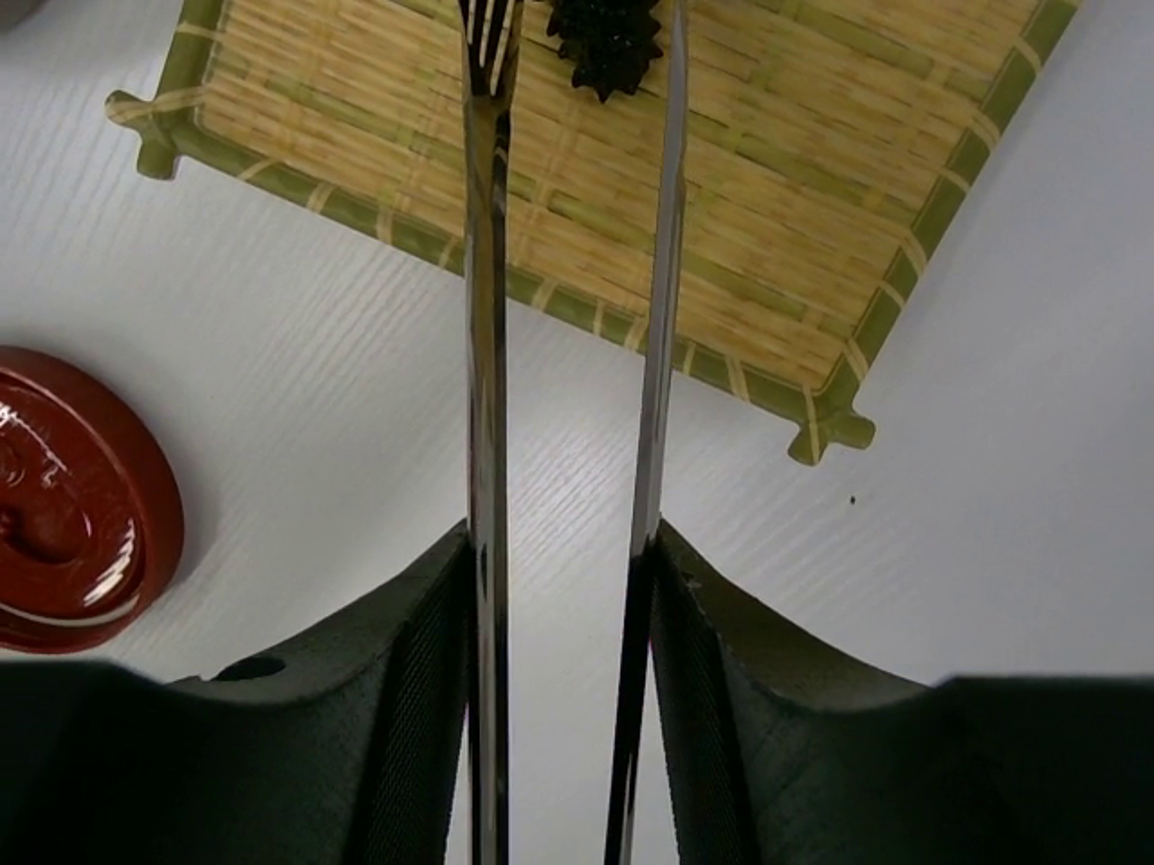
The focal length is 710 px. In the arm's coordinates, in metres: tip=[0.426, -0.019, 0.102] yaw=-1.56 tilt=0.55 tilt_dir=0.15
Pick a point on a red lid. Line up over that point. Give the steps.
Red lid: at (91, 496)
Spot straight below the gripper: (584, 417)
Gap right in the image ≈ -0.177 m
Gap up in the image ≈ -0.036 m
Image right, in the arm's axes = (cos(yaw), sin(yaw)) = (cos(-1.56), sin(-1.56)) = (0.011, -1.000)
Image up, in the arm's axes = (-sin(yaw), cos(yaw)) = (1.000, 0.011)
Move = gap right * image right + gap up * image up = -0.177 * (0.011, -1.000) + (-0.036) * (1.000, 0.011) = (-0.038, 0.177) m
Target = tip + move = (0.426, -0.019) + (-0.038, 0.177) = (0.388, 0.158) m
Length of the move = sqrt((-0.038)^2 + 0.177^2) = 0.181 m
Lined up before moving (within 0.02 m)? 0.181 >= 0.02, so no
